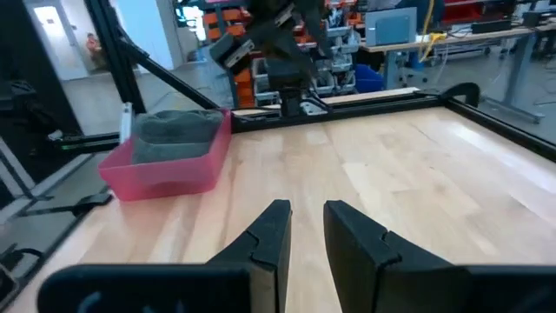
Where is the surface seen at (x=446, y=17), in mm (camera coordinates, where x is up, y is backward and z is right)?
(1702, -3380, 2045)

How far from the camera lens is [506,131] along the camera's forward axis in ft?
1.627

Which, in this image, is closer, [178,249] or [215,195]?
[178,249]

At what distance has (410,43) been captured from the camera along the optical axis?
6.733 feet

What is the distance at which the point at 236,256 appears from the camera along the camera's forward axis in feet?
0.199

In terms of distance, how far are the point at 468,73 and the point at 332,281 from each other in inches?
160.67

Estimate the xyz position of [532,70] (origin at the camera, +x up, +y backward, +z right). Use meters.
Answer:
(0.968, -3.097, 2.822)

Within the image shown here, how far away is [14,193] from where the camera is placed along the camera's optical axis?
224.4 centimetres

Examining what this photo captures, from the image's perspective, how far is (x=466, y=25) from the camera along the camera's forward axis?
219.4cm

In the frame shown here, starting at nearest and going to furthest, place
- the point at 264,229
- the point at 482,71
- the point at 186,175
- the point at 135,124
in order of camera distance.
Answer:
the point at 264,229 < the point at 186,175 < the point at 135,124 < the point at 482,71

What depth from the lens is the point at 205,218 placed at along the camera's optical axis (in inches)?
15.86

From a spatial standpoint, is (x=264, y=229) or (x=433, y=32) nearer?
(x=264, y=229)

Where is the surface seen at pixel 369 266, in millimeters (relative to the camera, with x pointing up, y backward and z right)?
(-25, -64, 21)

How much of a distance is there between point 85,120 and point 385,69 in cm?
323.9

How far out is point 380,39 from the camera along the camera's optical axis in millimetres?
2071

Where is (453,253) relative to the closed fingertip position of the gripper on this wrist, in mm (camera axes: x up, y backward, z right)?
(-83, -185, 175)

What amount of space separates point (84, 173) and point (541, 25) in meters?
4.010

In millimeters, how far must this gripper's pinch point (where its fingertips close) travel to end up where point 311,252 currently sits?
232

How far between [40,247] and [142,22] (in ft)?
16.830

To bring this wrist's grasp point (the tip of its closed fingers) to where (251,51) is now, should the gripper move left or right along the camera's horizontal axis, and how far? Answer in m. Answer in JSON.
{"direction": "left", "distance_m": 0.041}

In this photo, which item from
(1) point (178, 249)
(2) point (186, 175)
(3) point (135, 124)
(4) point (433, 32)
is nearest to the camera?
(1) point (178, 249)

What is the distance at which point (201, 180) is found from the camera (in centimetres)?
45.2

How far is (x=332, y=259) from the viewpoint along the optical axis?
0.303 ft

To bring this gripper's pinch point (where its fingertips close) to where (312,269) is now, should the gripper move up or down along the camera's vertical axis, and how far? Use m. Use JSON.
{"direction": "down", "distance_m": 0.101}

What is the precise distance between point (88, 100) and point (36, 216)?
208.5cm

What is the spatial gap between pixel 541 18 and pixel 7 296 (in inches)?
123.81

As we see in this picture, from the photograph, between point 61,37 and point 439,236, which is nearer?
point 439,236
